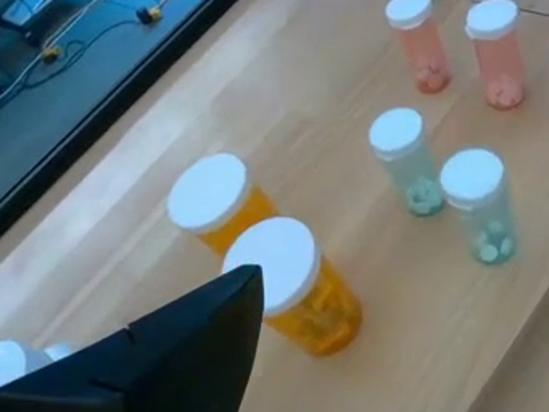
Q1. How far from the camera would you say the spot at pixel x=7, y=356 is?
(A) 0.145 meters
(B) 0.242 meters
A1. B

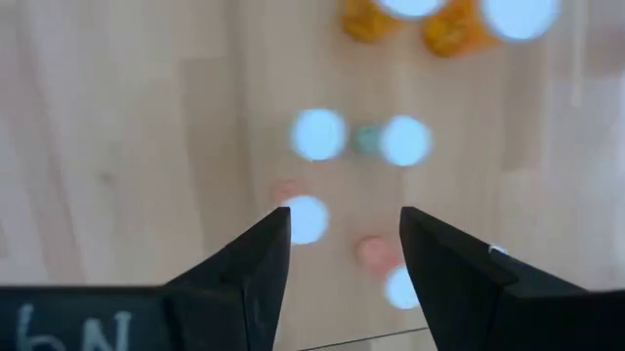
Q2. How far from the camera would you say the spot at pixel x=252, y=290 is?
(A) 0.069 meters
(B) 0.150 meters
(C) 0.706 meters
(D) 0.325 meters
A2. A

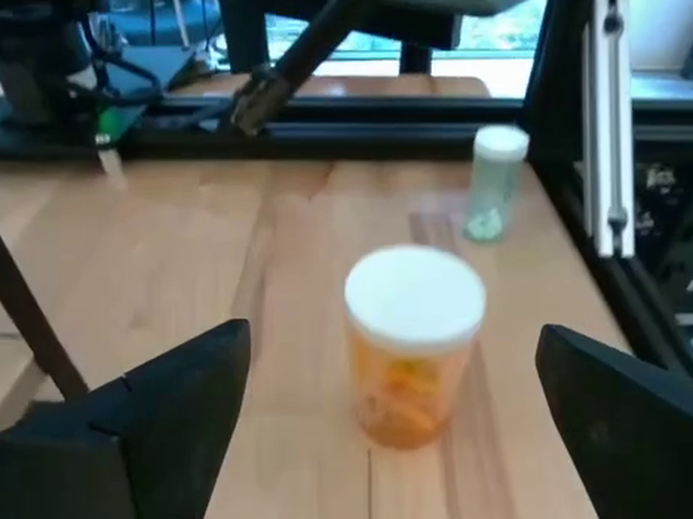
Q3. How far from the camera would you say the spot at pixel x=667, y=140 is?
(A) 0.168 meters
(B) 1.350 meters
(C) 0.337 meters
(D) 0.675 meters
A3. C

